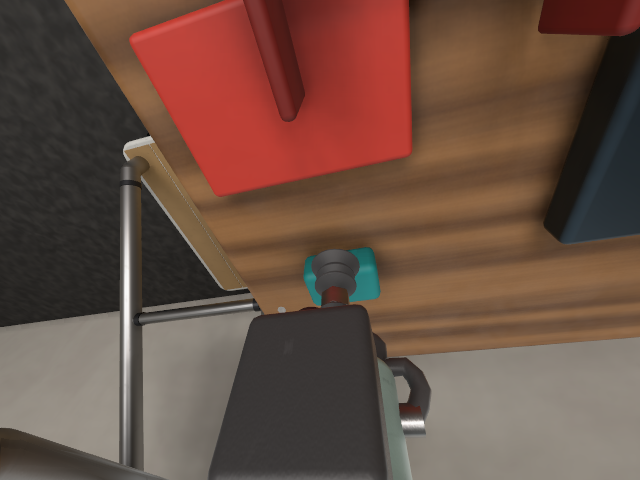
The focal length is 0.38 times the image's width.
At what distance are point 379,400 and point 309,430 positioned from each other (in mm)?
14

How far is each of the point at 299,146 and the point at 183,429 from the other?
1272 mm

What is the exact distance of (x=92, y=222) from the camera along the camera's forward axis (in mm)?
1203

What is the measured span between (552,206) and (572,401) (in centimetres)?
101.1

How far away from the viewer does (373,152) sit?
15.1 cm

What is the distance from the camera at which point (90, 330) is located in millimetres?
1575

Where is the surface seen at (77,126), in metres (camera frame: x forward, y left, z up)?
(0.928, 0.867, 0.406)

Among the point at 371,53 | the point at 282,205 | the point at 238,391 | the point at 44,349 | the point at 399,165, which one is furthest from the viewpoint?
the point at 44,349

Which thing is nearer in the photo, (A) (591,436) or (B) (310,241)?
(B) (310,241)

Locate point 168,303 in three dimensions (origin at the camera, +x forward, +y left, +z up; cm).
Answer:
(158.1, 92.3, -38.7)

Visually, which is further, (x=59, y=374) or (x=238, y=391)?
(x=59, y=374)

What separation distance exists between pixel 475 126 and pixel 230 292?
151.6 cm

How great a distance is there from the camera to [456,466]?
2.445 feet

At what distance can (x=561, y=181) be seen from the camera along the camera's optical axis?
16.3 centimetres

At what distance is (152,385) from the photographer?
1.185m

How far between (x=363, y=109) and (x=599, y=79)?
0.116 m

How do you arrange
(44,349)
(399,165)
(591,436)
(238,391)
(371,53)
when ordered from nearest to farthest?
1. (238,391)
2. (371,53)
3. (399,165)
4. (591,436)
5. (44,349)

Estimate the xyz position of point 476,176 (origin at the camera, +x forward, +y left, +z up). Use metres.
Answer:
(0.171, -0.103, 0.042)

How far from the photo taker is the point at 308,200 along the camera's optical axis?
187 millimetres

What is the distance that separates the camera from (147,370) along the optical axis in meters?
1.254

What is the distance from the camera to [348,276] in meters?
0.119

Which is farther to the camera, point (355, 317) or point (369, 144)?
point (369, 144)

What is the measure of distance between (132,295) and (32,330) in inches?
68.95
